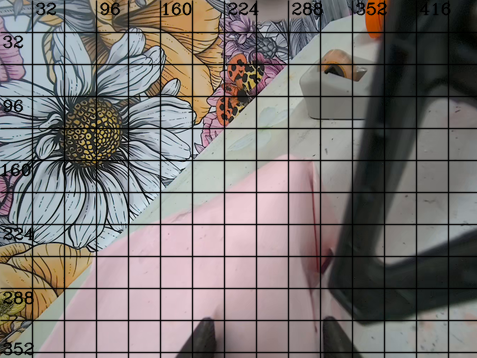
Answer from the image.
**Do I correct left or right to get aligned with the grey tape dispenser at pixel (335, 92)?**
Right

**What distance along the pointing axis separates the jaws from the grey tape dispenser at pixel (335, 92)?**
225 mm

